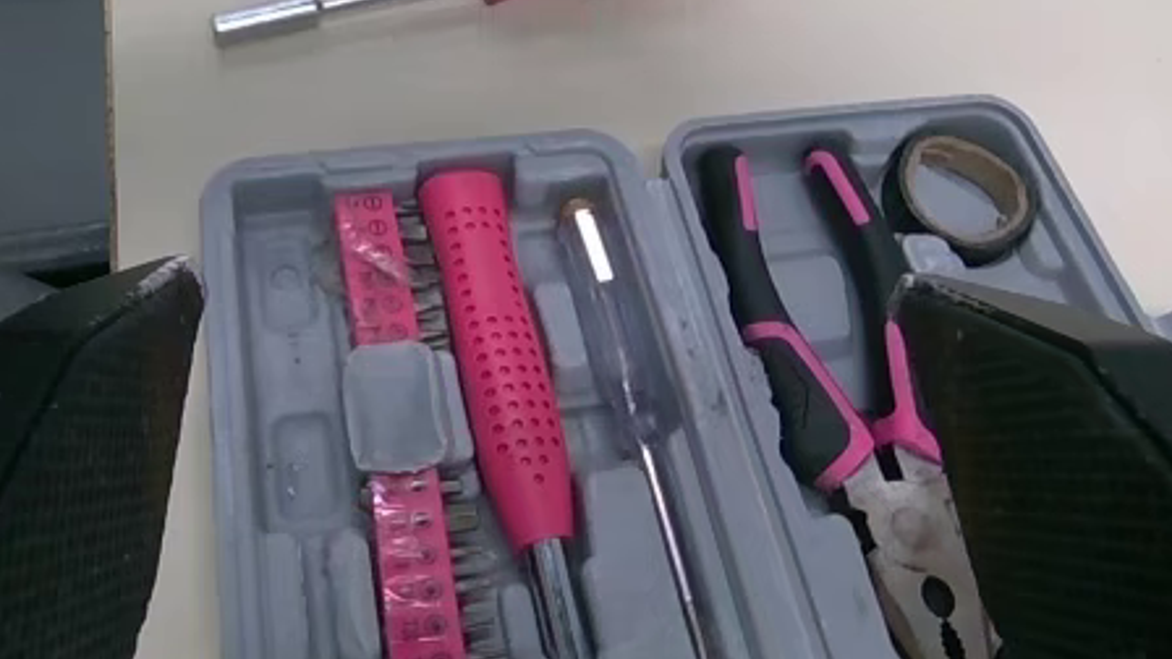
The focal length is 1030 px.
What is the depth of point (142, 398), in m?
0.086
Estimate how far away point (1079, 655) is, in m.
0.073
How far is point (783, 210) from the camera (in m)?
0.295
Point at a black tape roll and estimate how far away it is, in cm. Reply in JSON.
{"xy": [956, 155], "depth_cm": 30.9}
